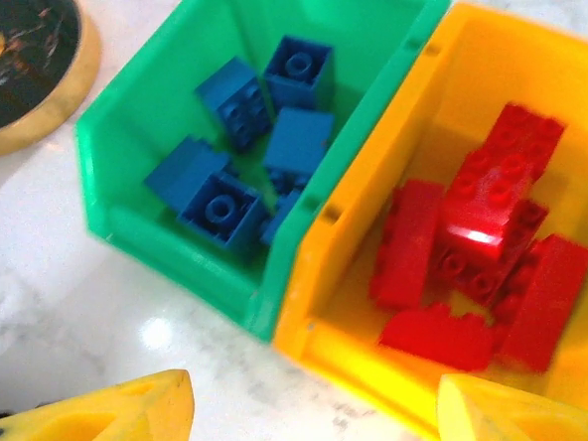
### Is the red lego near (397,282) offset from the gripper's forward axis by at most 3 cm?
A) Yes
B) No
B

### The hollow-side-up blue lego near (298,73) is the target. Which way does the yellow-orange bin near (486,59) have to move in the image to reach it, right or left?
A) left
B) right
A

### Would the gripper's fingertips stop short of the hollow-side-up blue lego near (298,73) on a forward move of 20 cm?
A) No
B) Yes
A

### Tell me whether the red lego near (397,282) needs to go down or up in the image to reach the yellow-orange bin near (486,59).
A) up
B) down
A

